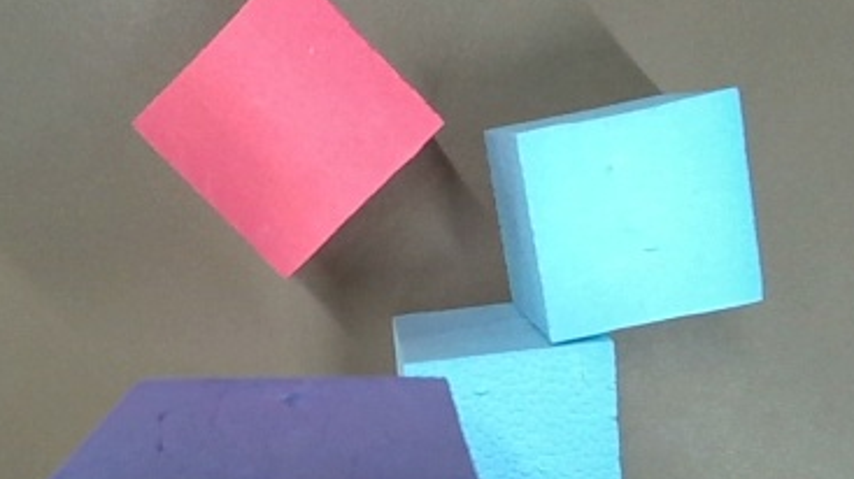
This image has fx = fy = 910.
In a horizontally mirrored copy of this shot, the light blue block at column 622, row 201 sits on which side of the pink block at column 287, row 124, right or left? Answer in JSON.
Answer:
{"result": "left"}
In standard image coordinates, where y grows downward, which of the pink block at column 287, row 124 or the light blue block at column 622, row 201 has the larger y value? Answer in JSON.
Answer:
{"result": "the light blue block"}
After mirroring the image left-to-right, would the pink block at column 287, row 124 sit to the right or left of the light blue block at column 622, row 201? Answer in JSON.
Answer:
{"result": "right"}
